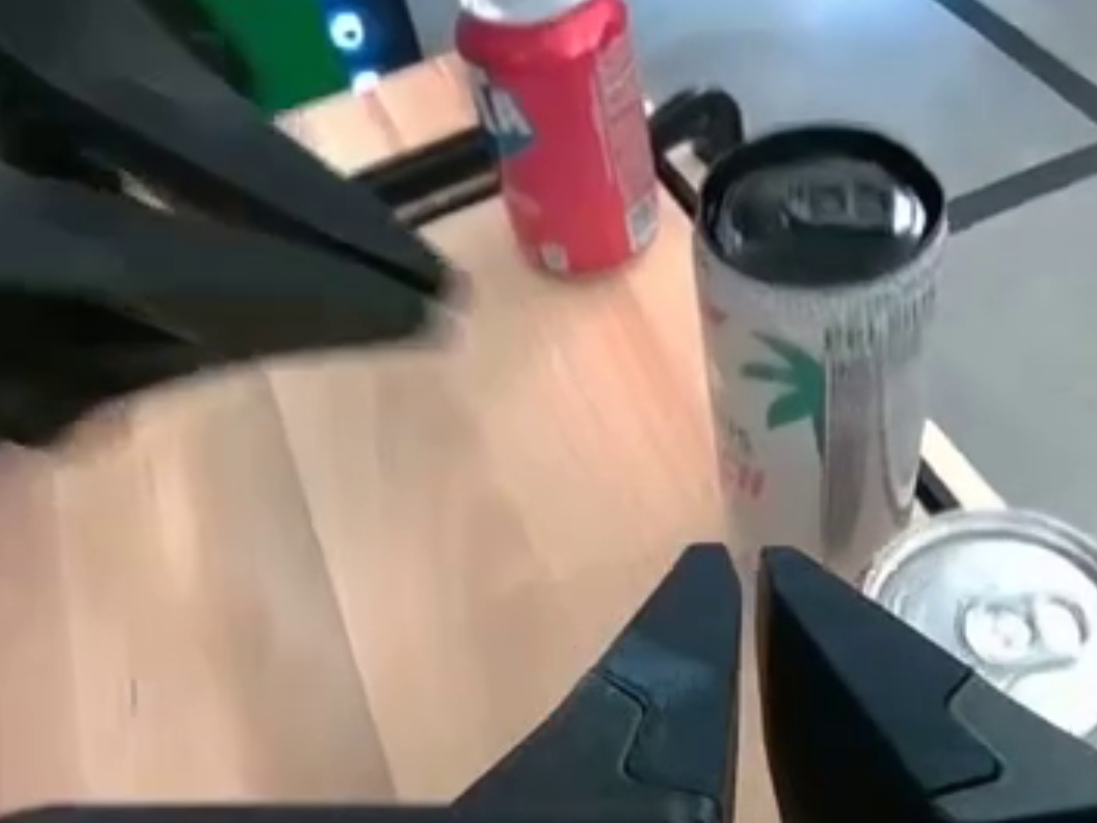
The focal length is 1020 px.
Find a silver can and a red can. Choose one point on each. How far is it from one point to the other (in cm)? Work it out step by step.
Silver can: at (821, 197), depth ≈ 22.3 cm
Red can: at (543, 23), depth ≈ 35.2 cm
Offset in the image plane ≈ 11.8 cm
Depth offset = 35.2 − 22.3 = 12.9 cm
Total distance = √(offset in the image plane² + depth offset²) = √(11.8² + 12.9²) = 17.5 cm
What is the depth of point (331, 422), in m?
0.41
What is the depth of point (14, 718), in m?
0.40
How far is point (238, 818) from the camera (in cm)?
3.5
